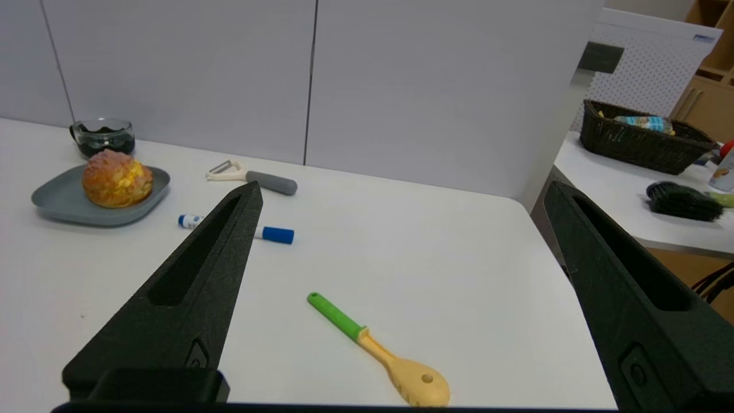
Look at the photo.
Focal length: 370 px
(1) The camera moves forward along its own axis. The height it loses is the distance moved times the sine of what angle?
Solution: 32°.
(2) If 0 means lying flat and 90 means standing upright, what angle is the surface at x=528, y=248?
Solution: 0°.
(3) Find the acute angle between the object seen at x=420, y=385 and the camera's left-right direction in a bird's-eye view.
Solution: 39°.
